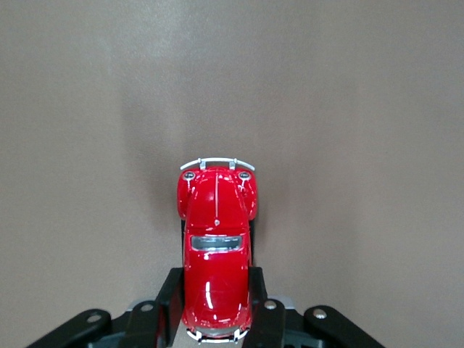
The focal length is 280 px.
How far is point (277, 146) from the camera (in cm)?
17.4
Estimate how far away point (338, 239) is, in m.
0.185
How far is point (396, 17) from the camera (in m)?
0.168
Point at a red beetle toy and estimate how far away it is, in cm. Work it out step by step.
Position in the image: (216, 195)
Endpoints: (183, 250), (251, 250)
Size in the image = 251 - 183 = 68 px
Physical size ~ 3.6 cm
Distance = focal length * physical size / size in the image = 280 * 3.6 / 68 = 14.8 cm
